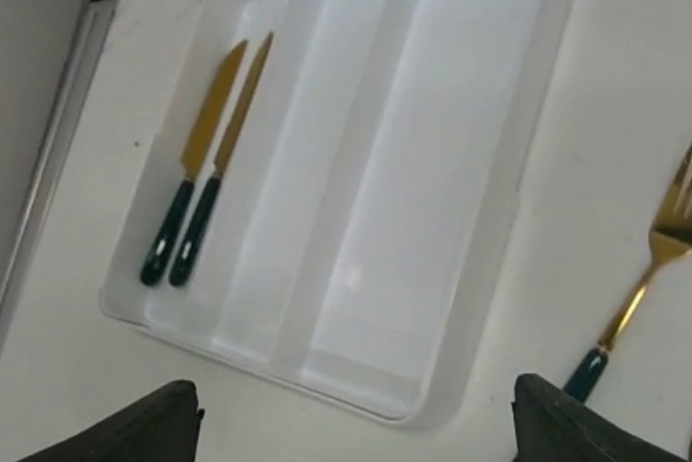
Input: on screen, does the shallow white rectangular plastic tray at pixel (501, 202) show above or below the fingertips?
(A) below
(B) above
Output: (B) above
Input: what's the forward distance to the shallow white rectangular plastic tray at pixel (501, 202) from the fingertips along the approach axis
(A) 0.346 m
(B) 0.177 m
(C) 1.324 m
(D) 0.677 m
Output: (B) 0.177 m
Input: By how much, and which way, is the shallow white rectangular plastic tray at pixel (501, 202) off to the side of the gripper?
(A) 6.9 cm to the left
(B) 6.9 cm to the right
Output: (B) 6.9 cm to the right
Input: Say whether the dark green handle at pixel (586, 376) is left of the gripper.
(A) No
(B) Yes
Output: (A) No
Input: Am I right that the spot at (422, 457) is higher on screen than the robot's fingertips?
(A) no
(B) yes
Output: (A) no
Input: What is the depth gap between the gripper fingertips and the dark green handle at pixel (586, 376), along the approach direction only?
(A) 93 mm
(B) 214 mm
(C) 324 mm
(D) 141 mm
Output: (A) 93 mm
